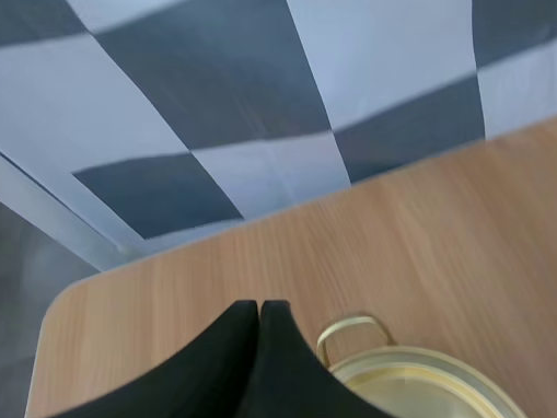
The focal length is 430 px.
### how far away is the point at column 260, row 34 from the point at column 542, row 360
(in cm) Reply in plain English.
Measured point to point, the point at column 542, row 360 and the point at column 260, row 34 are 35.4 cm apart.

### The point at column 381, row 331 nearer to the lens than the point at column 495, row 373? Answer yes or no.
No

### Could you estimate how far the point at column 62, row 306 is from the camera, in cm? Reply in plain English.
Measured from the camera, the point at column 62, row 306 is 51.8 cm away.

